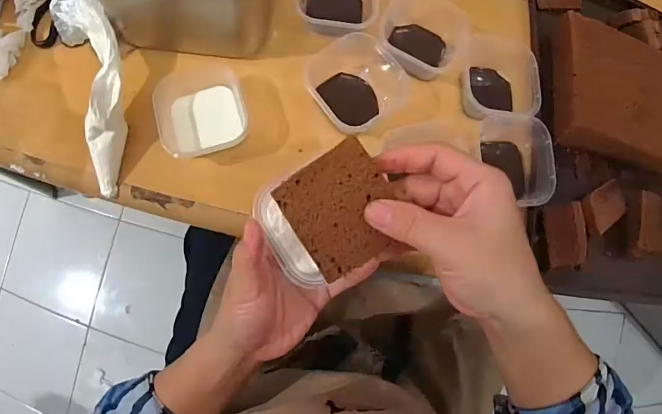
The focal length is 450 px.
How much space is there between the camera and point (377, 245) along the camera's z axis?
0.254 metres

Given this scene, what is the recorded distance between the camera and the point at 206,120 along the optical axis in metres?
0.389

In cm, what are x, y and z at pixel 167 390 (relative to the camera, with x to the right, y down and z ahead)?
(-12.3, 15.4, 32.8)

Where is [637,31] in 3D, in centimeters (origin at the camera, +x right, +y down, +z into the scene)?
(34.8, -16.5, 38.5)

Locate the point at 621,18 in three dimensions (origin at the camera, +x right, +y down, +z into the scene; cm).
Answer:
(33.7, -18.4, 39.6)

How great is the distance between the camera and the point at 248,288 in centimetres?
28.4

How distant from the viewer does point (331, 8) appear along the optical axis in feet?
1.376

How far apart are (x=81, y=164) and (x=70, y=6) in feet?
0.494

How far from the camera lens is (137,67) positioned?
39.3 centimetres

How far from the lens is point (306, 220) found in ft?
0.832

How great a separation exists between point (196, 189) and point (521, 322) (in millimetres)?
285

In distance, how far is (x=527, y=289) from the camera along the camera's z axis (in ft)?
0.771

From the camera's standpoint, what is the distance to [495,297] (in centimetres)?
23.2

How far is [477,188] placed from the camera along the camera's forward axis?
24.0 centimetres
